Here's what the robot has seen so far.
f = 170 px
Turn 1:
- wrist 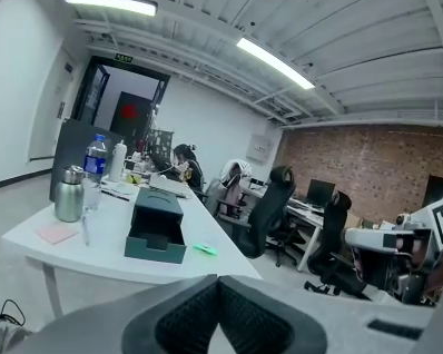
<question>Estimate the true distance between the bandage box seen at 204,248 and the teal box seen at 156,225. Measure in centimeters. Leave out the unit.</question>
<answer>16.9</answer>
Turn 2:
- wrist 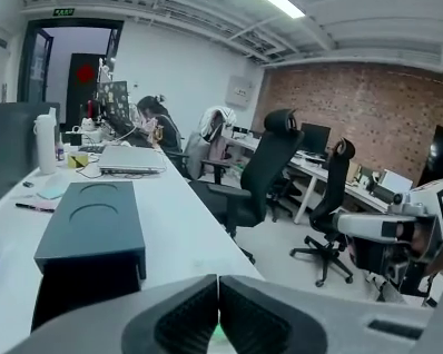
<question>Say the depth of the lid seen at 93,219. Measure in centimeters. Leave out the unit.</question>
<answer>22.3</answer>
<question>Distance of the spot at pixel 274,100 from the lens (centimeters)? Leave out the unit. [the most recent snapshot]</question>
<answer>365.9</answer>
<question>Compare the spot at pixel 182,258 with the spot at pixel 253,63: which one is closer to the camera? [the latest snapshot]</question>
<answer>spot at pixel 182,258</answer>
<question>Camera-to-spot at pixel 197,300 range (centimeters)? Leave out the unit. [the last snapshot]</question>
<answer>6.9</answer>
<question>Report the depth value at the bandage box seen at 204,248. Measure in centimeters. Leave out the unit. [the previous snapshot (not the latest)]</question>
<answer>43.9</answer>
